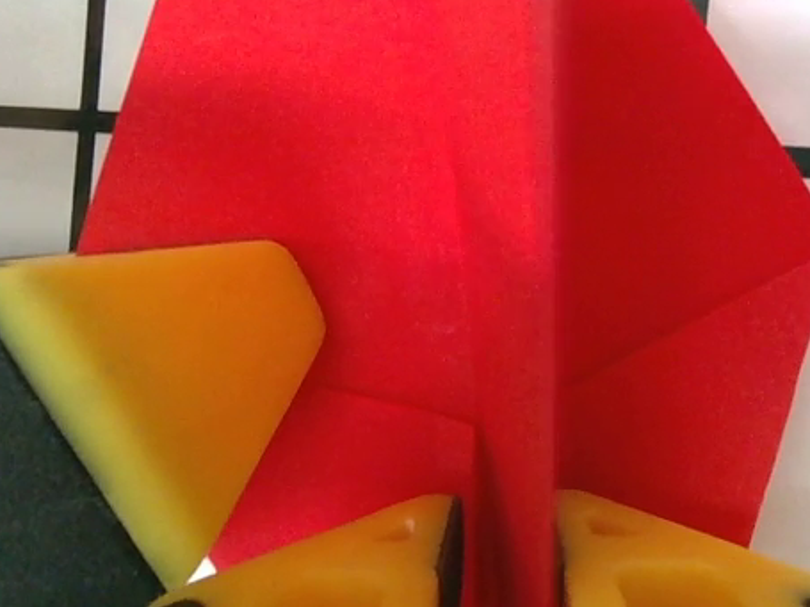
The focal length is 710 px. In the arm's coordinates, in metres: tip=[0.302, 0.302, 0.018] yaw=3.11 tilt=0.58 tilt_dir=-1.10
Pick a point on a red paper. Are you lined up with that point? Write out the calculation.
Red paper: pixel (428, 70)
Where the gripper would land: (501, 528)
Error right in the picture: about -0.011 m
Error up in the picture: about 0.064 m
Picture right, in the arm's axes = (cos(yaw), sin(yaw)) = (cos(3.11), sin(3.11)) = (-1.000, 0.032)
Picture up, in the arm's axes = (-sin(yaw), cos(yaw)) = (-0.032, -1.000)
Move = error right * picture right + error up * picture up = -0.011 * (-1.000, 0.032) + 0.064 * (-0.032, -1.000) = (0.009, -0.064) m
Goal = tip + move = (0.302, 0.302) + (0.009, -0.064) = (0.311, 0.238) m
Length of the move = sqrt(0.009^2 + (-0.064)^2) = 0.065 m
Lined up (within 0.02 m)? 0.065 >= 0.02, so no
